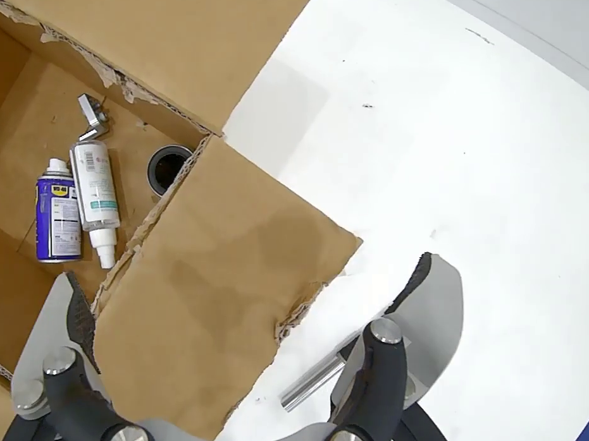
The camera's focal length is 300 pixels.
Question: Which side edge of the image, left or right, would the white bottle at (88, 157) reach first if pushed sideways along the shortest route out?
Answer: Left.

Question: Which border of the image, right or left, is nearer to the white bottle at (88, 157)?
Answer: Left.

